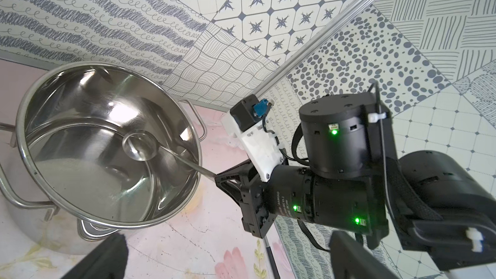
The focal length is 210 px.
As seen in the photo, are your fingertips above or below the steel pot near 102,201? Below.
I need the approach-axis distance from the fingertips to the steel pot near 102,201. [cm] 23.7 cm.
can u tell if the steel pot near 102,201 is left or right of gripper Left.
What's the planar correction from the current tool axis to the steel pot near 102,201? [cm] Left by 23.9 cm / down by 21.9 cm.
